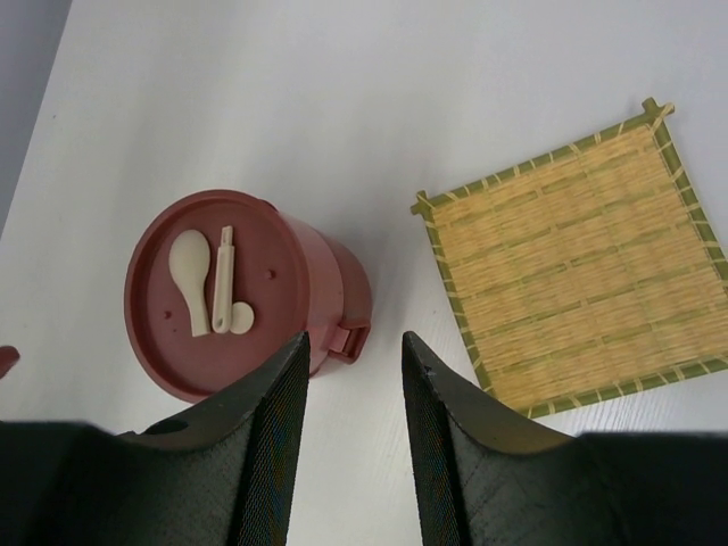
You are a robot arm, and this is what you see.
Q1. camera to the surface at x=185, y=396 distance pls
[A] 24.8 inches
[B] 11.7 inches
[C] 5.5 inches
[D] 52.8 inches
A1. B

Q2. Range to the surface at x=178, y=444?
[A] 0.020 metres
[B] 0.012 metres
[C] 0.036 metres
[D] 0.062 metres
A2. D

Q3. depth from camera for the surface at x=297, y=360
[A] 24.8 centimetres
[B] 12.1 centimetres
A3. B

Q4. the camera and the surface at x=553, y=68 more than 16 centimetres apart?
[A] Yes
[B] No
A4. A

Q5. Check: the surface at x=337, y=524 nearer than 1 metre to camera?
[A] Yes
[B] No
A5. A

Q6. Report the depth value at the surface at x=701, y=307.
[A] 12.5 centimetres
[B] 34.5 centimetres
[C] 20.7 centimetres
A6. B

